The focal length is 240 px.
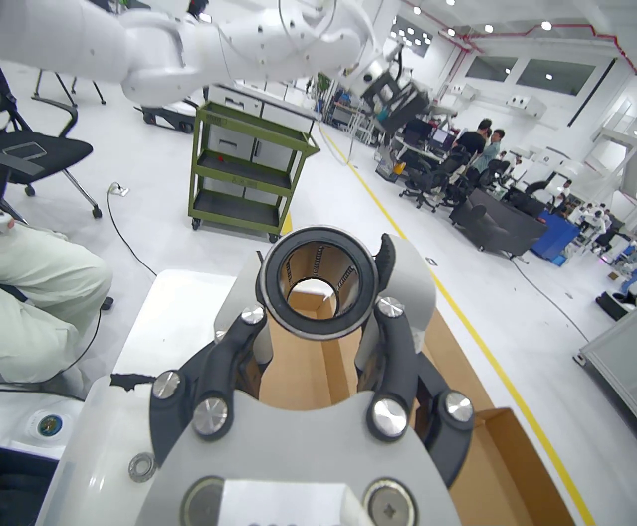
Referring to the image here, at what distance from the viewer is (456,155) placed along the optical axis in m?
3.414

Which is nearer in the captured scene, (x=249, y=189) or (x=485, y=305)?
(x=249, y=189)

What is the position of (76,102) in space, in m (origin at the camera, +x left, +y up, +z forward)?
(2.736, 1.810, 2.573)

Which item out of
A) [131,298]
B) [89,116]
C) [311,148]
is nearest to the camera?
[131,298]

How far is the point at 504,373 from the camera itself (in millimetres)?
1561

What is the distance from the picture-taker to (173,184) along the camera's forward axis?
196.0 cm

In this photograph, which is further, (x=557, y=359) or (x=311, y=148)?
(x=557, y=359)

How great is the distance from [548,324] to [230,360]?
3376 mm

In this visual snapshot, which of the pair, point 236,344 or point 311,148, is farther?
point 311,148

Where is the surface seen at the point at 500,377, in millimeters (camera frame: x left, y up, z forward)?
(-1301, -820, 1523)

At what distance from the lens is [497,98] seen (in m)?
5.085

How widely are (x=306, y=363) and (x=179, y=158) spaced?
2532 mm

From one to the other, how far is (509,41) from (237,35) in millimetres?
8032

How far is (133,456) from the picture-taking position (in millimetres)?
337

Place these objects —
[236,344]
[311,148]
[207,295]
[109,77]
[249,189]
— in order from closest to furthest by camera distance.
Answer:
[236,344] < [109,77] < [207,295] < [311,148] < [249,189]

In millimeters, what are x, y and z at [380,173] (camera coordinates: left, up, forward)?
(-1284, 1494, 4251)

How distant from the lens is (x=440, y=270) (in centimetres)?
235.2

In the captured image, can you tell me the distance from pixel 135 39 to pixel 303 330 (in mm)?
460

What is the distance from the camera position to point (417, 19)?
5227 millimetres

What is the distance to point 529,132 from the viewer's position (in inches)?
178.76

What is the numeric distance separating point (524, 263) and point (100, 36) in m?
4.716

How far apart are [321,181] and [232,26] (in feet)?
9.121

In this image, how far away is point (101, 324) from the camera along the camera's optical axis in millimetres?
988
